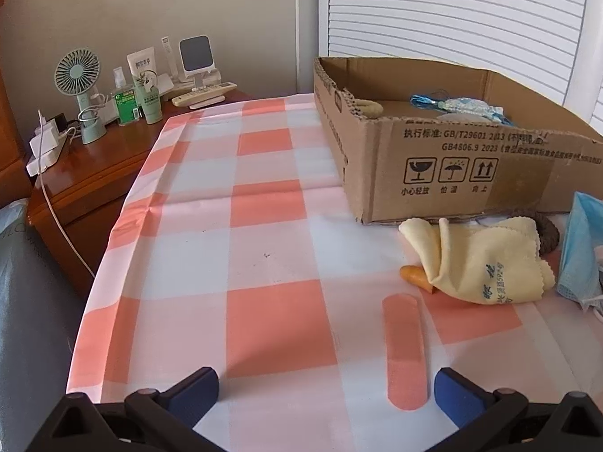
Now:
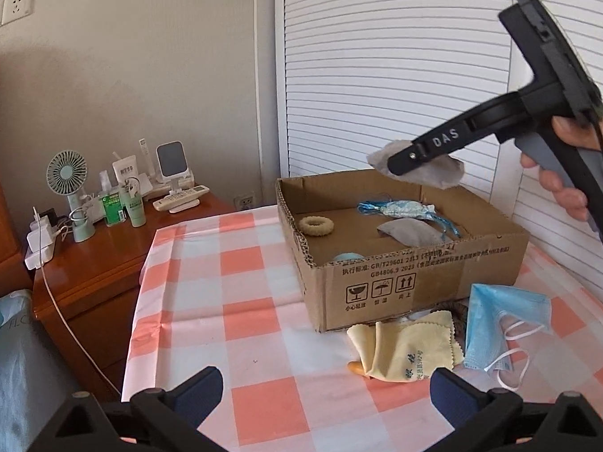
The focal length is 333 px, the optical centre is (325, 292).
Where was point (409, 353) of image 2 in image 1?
[488, 263]
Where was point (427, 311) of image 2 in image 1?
[504, 217]
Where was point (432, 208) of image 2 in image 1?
[500, 110]
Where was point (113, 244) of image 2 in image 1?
[123, 141]
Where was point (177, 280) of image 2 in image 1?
[181, 161]
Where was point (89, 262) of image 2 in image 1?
[93, 161]
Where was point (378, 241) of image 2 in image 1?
hidden
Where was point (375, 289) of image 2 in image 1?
[444, 170]
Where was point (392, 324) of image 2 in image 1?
[459, 226]
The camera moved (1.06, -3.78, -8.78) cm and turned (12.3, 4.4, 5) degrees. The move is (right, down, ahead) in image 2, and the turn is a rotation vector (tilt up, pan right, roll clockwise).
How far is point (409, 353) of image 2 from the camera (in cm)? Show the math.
Same point in image 1: (488, 263)
Lens distortion: too large to triangulate
Depth by eye: about 27.8 cm
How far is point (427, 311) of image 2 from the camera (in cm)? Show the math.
Same point in image 1: (504, 217)
Lens distortion: too large to triangulate
Depth by eye: about 34.1 cm
